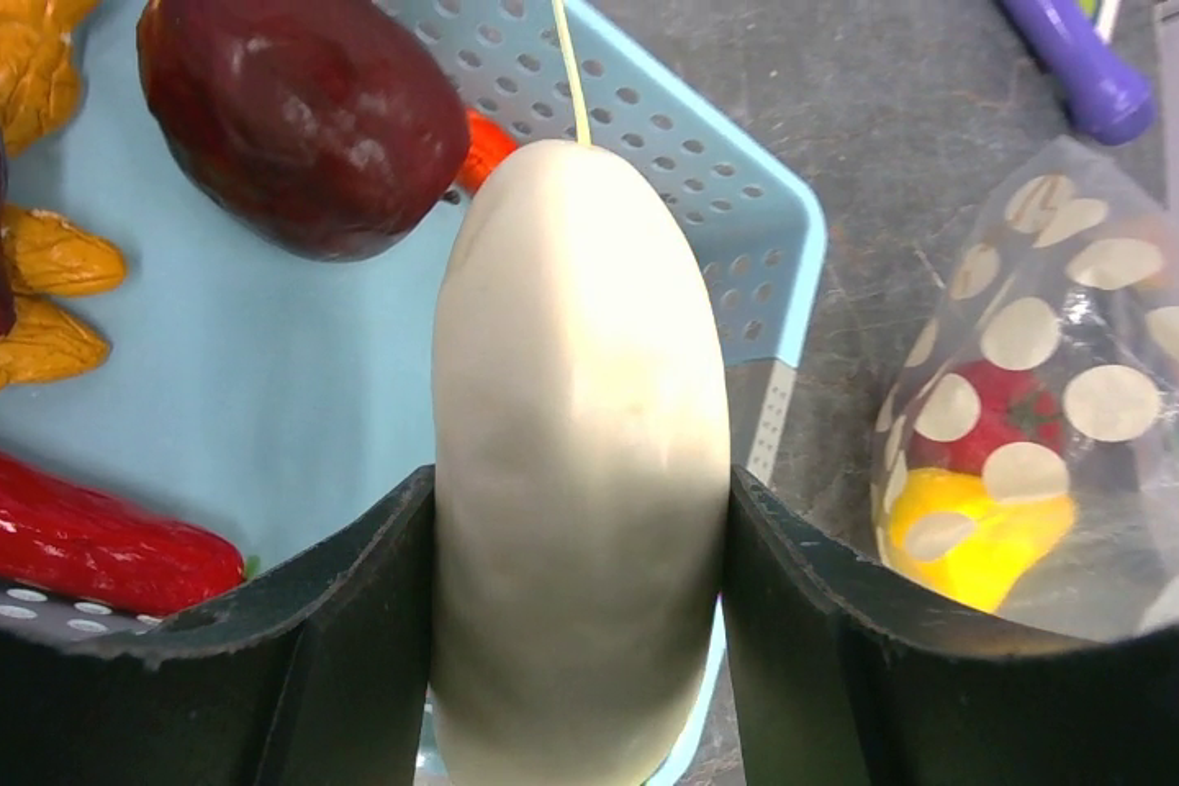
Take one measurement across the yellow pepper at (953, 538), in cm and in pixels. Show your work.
Physical span ≈ 7.7 cm
Endpoints: (880, 523), (1042, 557)
Span in the image = √((1042 − 880)² + (557 − 523)²) = 166 px
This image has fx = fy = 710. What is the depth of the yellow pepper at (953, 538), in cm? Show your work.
Depth = focal length × physical span ÷ span in the image = 710 × 7.7 ÷ 166 = 32.9 cm
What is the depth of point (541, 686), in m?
0.112
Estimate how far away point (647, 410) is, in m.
0.105
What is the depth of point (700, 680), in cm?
12.7
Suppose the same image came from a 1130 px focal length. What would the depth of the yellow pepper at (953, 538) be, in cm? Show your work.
Depth = focal length × physical span ÷ span in the image = 1130 × 7.7 ÷ 166 = 52.4 cm
